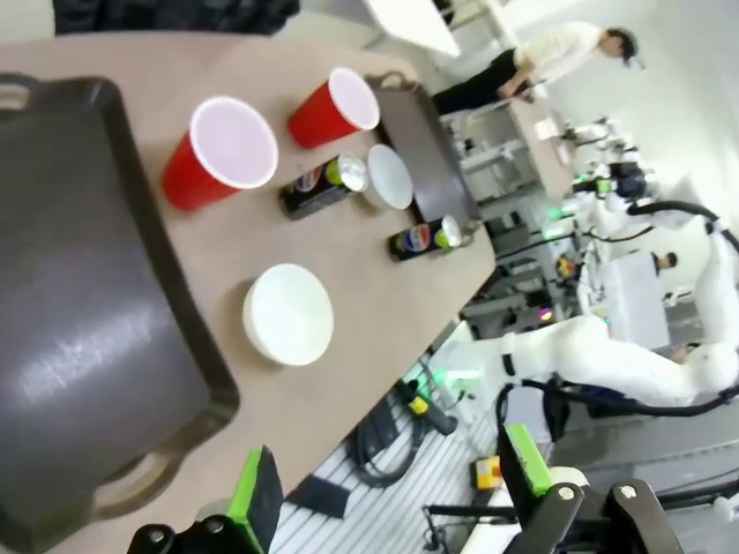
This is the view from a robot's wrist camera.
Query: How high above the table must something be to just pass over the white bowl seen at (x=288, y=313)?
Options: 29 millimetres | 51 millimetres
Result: 51 millimetres
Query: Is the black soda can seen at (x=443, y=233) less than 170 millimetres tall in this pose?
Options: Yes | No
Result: Yes
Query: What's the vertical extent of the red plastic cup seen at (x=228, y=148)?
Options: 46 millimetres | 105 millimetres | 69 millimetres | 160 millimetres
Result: 105 millimetres
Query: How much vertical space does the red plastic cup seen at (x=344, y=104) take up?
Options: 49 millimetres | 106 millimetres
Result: 106 millimetres
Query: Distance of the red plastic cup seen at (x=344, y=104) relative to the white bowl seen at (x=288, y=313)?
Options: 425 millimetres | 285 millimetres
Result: 285 millimetres
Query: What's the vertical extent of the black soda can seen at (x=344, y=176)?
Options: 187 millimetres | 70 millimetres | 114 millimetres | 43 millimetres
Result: 114 millimetres
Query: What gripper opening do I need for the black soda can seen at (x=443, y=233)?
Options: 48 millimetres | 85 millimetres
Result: 48 millimetres
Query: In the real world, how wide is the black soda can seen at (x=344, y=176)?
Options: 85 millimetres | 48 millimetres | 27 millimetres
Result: 48 millimetres
